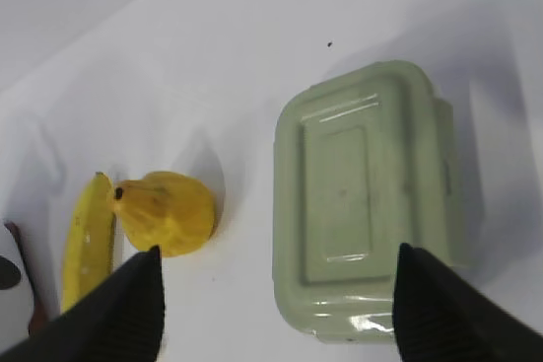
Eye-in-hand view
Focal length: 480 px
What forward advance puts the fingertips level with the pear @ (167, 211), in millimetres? 214 millimetres more.
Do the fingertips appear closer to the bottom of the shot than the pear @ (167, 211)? Yes.
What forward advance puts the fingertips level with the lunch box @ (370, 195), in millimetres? 123 millimetres more.
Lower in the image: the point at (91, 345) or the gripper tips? The point at (91, 345) is lower in the image.
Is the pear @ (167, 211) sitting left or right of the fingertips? Should be left.
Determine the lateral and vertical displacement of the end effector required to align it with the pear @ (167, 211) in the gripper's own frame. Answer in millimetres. Aligning the claw with the pear @ (167, 211) in gripper coordinates takes 77 millimetres to the left and 96 millimetres down.
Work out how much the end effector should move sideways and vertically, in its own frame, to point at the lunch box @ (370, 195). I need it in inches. The gripper should go 2.0 inches to the right and 1.6 inches down.
